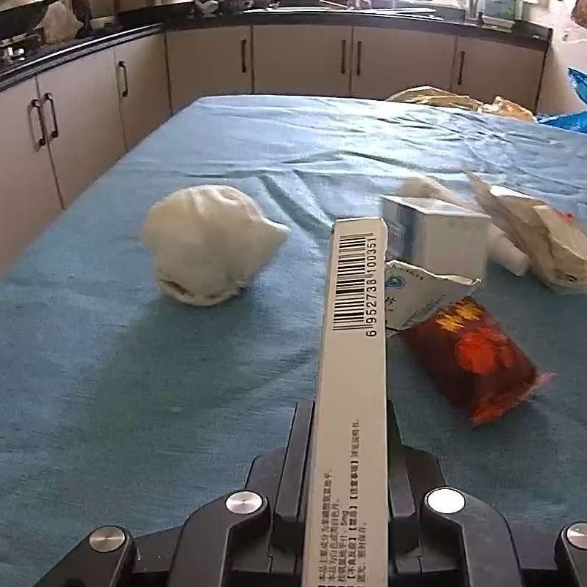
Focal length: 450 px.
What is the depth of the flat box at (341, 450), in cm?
8.3
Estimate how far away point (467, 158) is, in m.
0.414
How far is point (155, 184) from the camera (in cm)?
33.4
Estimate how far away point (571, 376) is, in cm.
19.7
